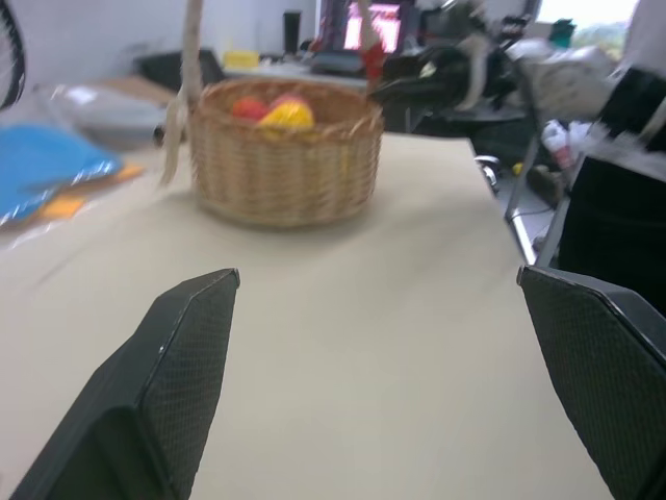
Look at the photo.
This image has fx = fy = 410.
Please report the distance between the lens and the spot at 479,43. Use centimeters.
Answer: 38.0 cm
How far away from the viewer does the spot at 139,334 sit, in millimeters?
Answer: 67 mm
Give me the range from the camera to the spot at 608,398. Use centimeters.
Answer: 6.9 cm
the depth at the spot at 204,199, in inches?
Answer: 16.7 in
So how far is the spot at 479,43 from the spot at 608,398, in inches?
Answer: 15.4 in
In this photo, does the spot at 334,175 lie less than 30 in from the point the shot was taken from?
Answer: yes
